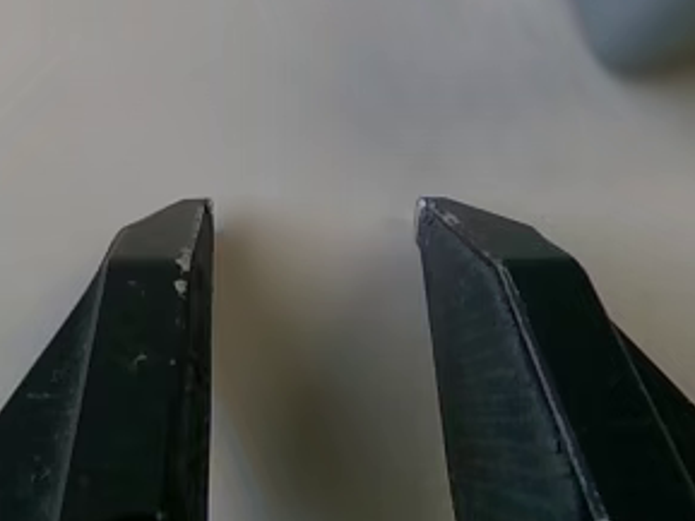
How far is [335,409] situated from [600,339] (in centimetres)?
3.4

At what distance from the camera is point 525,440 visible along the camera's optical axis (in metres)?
0.072

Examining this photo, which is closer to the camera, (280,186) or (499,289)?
(499,289)

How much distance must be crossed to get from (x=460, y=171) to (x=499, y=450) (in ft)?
0.135

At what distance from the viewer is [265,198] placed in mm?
105

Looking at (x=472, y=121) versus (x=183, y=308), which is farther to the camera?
(x=472, y=121)

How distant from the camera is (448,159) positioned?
0.360 feet

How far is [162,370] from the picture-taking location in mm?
68

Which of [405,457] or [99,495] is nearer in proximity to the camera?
[99,495]

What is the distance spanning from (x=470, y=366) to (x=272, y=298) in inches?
1.01

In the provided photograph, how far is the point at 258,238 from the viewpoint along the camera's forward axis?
0.339 feet

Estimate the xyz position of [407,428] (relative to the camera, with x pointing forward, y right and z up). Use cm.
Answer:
(9.9, 0.6, -1.7)

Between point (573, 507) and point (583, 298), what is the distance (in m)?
0.017

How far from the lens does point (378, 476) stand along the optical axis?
0.097m

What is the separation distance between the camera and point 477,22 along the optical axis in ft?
0.375

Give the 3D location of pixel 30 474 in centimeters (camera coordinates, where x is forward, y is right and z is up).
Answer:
(6.3, -2.1, -1.4)

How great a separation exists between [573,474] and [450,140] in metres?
0.053

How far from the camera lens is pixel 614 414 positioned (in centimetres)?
6.8

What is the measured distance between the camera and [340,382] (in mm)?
100

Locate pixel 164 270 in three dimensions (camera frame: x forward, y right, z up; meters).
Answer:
(0.076, -0.015, -0.001)

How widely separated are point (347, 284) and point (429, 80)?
0.088 feet
